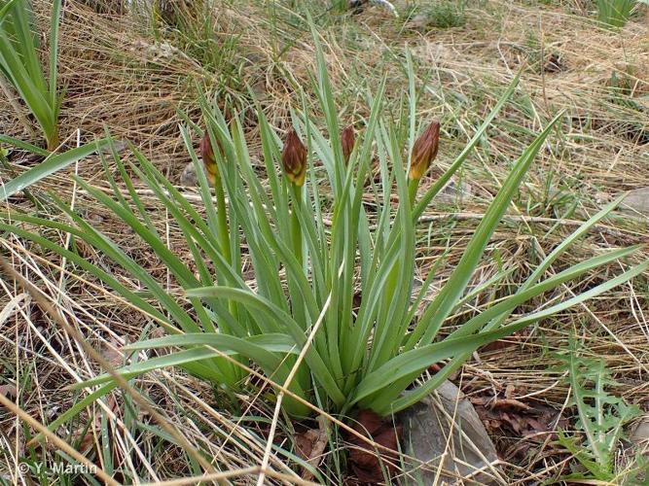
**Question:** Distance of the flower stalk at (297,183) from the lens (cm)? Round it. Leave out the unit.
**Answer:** 72

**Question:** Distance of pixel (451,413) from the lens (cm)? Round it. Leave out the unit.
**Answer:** 83

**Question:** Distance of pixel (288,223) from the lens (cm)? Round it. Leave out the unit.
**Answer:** 80

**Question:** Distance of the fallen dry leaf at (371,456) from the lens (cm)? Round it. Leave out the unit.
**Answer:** 79

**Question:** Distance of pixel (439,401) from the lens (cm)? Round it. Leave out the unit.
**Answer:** 84

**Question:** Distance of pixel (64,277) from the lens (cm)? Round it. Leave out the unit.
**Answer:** 99

